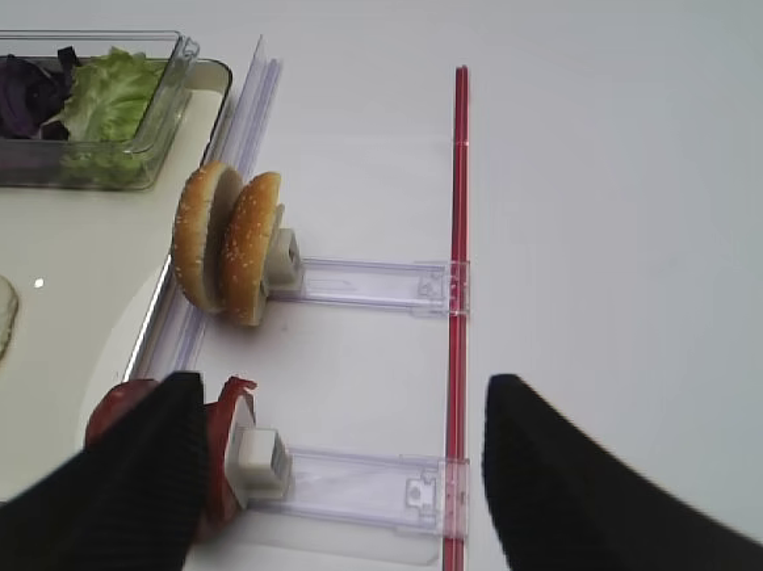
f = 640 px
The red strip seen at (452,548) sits 24 cm from the gripper's fingertips.
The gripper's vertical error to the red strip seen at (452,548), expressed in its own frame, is 18 cm down.
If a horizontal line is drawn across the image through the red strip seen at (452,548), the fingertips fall above it.
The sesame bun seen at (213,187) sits 25 cm from the gripper's fingertips.
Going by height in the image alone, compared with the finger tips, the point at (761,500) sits lower.
